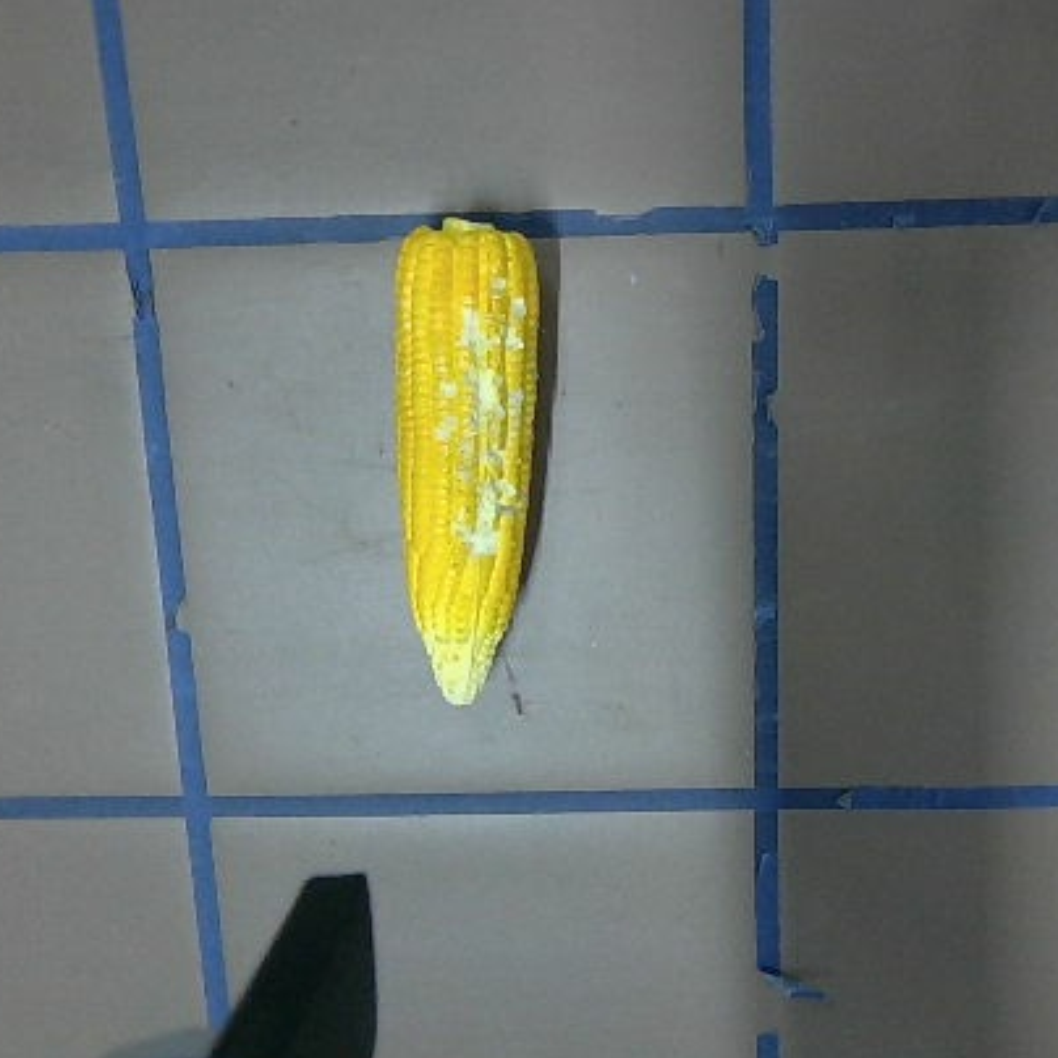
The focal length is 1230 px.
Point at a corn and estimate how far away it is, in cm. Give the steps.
Pixel: (464, 352)
Endpoints: (467, 221), (467, 703)
Apparent size = 703 − 221 = 482 px
Physical size ≈ 18.3 cm
Distance from the camera = focal length × physical size ÷ apparent size = 1230 × 18.3 ÷ 482 = 46.7 cm
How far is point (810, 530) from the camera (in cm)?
48.7
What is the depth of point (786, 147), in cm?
45.3
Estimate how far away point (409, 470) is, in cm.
44.1
